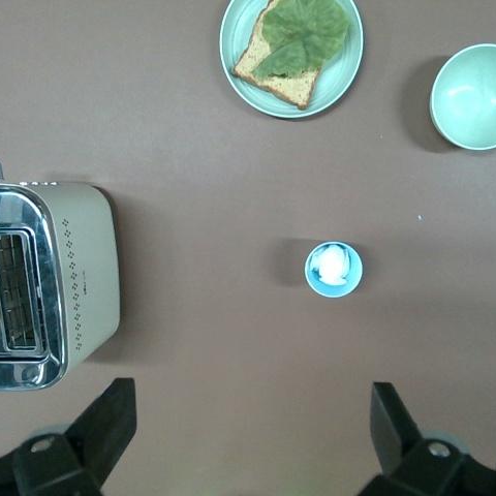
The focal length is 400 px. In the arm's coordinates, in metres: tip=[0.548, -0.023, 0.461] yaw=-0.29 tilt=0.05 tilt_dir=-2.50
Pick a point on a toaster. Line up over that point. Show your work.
Toaster: at (33, 284)
Going straight down, the gripper lands at: (282, 252)
Error right in the picture ~ -0.290 m
Error up in the picture ~ -0.010 m
Picture right, in the arm's axes = (cos(yaw), sin(yaw)) = (cos(-0.29), sin(-0.29)) = (0.958, -0.286)
Picture up, in the arm's axes = (-sin(yaw), cos(yaw)) = (0.286, 0.958)
Move = error right * picture right + error up * picture up = -0.290 * (0.958, -0.286) + (-0.010) * (0.286, 0.958) = (-0.281, 0.073) m
New position = tip + move = (0.548, -0.023) + (-0.281, 0.073) = (0.267, 0.050) m
Length of the move = sqrt((-0.281)**2 + 0.073**2) = 0.290 m
Lined up to begin with (within 0.02 m)? 0.290 >= 0.02, so no
